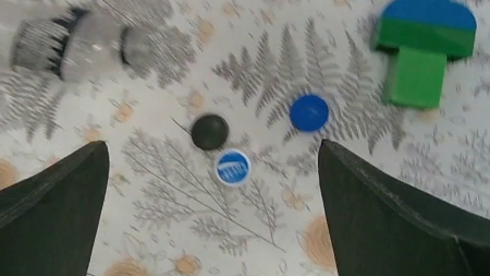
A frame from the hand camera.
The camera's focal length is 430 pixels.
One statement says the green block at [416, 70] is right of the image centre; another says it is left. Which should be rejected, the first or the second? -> The second
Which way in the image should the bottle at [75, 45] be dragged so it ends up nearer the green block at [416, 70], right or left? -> Right
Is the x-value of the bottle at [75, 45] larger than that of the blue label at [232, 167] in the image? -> No
